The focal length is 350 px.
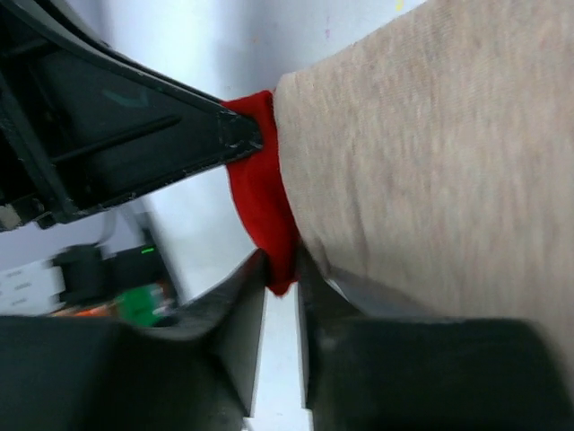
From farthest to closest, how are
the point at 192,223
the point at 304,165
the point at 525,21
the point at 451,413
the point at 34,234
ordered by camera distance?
the point at 34,234, the point at 192,223, the point at 304,165, the point at 525,21, the point at 451,413

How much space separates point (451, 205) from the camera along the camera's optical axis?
0.282 feet

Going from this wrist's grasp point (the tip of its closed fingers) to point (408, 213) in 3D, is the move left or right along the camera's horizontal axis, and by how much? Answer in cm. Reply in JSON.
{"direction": "right", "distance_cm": 3.7}

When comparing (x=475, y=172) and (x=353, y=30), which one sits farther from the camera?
(x=353, y=30)

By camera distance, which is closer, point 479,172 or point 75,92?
point 479,172

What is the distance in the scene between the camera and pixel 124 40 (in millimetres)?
479

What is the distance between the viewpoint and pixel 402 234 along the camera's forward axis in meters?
0.101

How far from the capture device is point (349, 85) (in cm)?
10.9

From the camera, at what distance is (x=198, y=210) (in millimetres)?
318

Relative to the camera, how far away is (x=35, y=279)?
17.10 inches

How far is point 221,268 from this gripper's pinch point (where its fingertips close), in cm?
15.5

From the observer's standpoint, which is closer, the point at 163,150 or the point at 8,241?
the point at 163,150

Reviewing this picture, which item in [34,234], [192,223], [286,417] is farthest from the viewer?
[34,234]

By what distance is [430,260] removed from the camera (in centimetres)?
9.5

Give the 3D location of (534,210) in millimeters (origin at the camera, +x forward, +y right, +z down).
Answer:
(70, 49, -1)

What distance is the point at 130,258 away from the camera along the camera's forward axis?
51.8cm

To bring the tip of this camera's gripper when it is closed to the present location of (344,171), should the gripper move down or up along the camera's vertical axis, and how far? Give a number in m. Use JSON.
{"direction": "up", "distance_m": 0.033}

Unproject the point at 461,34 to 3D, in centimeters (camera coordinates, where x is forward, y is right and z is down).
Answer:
(7.7, 3.7, -3.9)

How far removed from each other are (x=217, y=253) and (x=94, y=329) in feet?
0.861

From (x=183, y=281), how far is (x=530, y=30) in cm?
45.2

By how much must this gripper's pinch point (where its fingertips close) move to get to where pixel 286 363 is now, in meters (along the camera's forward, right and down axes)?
(0.062, 0.001, 0.071)

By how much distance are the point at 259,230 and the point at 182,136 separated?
50mm

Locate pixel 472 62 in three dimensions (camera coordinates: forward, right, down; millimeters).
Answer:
(76, 39, -33)

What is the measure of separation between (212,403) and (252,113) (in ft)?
0.369

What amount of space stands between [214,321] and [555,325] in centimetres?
7.1

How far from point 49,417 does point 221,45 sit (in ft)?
0.676

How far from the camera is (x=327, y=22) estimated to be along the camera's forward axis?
11.9cm
